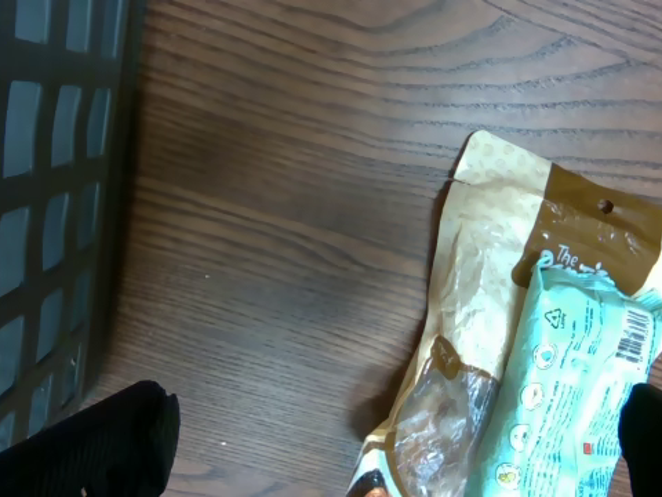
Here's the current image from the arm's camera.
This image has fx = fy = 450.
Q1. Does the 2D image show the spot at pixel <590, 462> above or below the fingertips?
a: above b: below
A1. b

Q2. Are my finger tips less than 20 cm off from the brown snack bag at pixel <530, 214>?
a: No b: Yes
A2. b

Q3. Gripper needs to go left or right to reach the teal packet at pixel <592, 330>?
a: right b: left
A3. a

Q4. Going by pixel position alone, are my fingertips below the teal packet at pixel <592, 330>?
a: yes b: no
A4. a

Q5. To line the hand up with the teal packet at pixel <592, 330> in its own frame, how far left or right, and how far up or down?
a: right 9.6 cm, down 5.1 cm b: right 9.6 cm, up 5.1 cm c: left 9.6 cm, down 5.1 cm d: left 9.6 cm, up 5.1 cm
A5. a

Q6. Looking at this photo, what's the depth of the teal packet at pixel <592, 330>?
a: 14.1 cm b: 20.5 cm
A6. b

